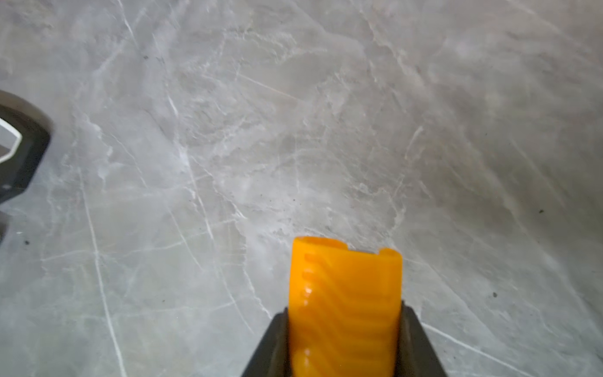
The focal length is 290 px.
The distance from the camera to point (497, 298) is 186 millimeters.
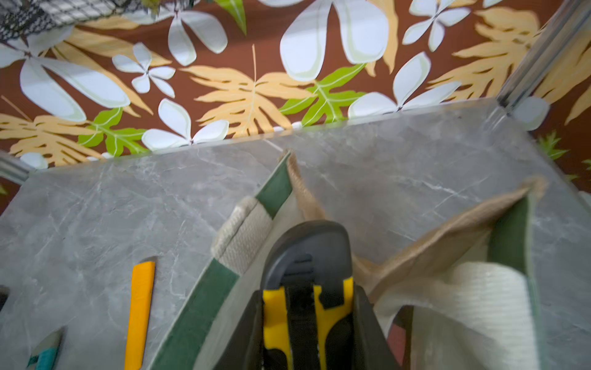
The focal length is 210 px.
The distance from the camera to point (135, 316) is 308 millimeters.
